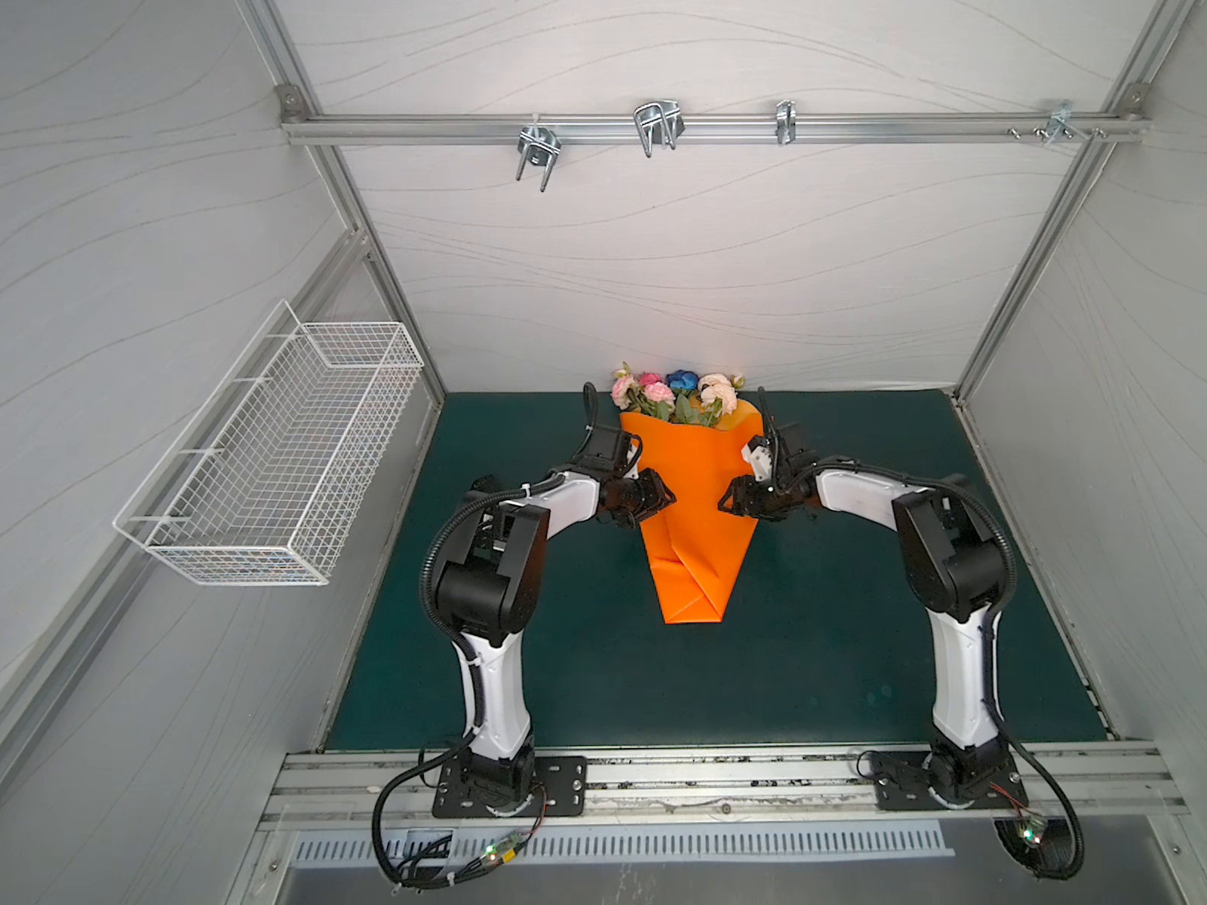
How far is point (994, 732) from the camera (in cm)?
65.4
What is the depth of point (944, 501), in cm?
62.5
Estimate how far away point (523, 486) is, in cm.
59.5
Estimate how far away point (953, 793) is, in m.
0.682
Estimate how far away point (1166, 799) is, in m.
0.750
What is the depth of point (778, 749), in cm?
79.2
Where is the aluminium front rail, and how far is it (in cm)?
(308, 787), 76.3 cm
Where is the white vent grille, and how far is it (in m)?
(501, 848), 0.694 m
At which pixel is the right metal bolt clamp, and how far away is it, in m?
(1059, 121), 0.784 m
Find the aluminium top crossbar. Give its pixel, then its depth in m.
(299, 130), 0.791 m
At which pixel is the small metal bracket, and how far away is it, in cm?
(784, 127), 80.1 cm
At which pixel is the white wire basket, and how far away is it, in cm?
(271, 481), 69.6 cm
